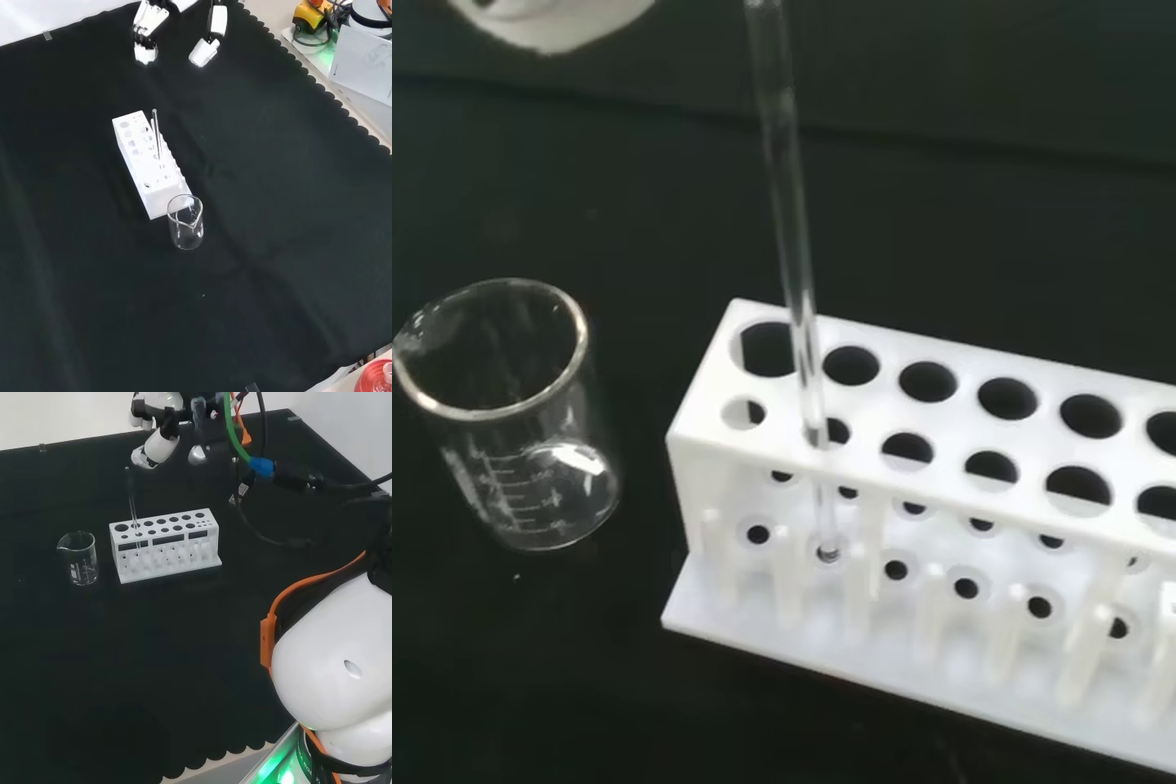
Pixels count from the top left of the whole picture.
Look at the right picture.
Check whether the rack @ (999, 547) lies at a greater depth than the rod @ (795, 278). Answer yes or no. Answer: Yes.
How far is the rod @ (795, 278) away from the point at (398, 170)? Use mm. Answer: 395 mm.
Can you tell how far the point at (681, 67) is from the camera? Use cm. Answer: 64.6 cm.
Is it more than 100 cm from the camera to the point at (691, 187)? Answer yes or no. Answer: No.
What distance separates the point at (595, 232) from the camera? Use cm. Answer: 54.7 cm.
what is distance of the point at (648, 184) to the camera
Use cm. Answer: 57.2 cm.
